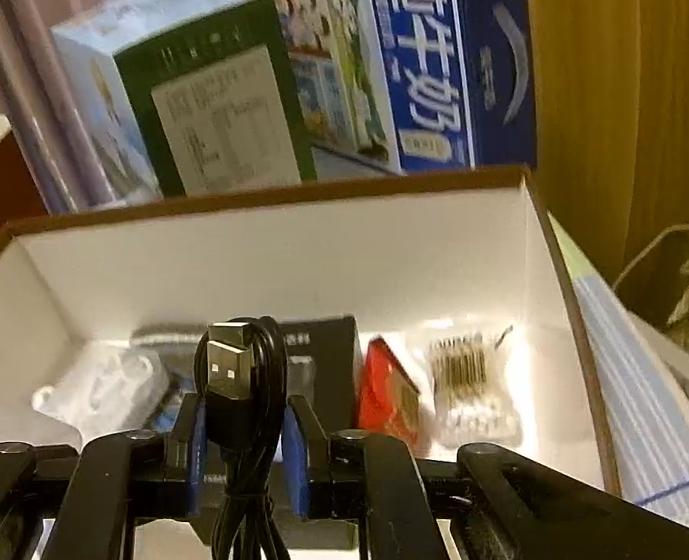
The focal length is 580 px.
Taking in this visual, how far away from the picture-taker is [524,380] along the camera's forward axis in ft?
1.109

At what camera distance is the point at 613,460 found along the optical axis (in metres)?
0.173

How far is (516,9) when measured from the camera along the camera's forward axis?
412 mm

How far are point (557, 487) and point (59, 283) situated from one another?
1.273 ft

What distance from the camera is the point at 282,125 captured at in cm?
43.7

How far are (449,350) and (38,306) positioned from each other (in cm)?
28.6

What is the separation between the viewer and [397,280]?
1.164 feet

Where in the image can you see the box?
[546, 274]

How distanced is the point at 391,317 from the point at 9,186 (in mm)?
357

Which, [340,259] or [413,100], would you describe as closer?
[340,259]

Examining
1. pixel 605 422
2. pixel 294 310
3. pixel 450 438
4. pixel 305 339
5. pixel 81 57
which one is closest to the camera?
pixel 605 422

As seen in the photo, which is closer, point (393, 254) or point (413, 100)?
point (393, 254)

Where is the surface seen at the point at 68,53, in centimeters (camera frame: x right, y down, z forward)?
(-24.9, -21.2, 47.4)

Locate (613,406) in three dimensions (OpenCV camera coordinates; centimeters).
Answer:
(15.9, 7.3, 31.5)

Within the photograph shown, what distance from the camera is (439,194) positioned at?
31.7 cm

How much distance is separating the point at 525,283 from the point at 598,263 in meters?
0.523

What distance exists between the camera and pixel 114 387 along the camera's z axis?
325 millimetres

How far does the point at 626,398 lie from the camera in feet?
1.041

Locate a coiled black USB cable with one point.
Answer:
(245, 385)
